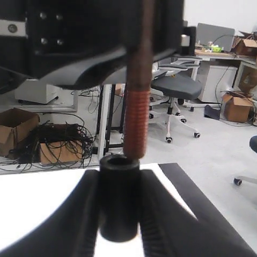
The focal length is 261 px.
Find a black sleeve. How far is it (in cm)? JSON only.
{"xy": [118, 198], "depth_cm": 10.4}
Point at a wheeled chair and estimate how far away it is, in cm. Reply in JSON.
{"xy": [175, 85], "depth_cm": 265.6}
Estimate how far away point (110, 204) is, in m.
0.105
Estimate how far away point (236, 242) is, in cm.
58.0
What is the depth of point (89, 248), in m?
0.088
